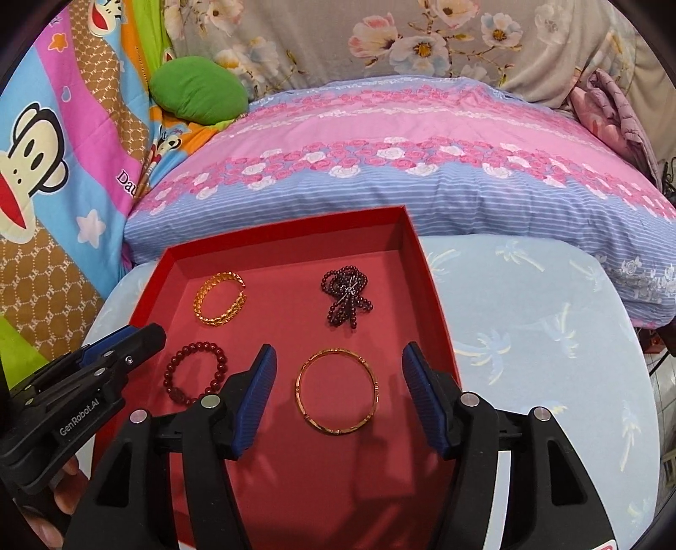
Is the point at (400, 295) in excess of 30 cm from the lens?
Nope.

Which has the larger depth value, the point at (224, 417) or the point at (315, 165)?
The point at (315, 165).

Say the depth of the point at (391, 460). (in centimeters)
About 12.7 cm.

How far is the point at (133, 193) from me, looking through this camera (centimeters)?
About 35.2 cm.

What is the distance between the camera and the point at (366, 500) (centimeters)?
About 11.2 cm.

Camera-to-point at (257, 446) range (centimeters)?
About 14.3 cm.

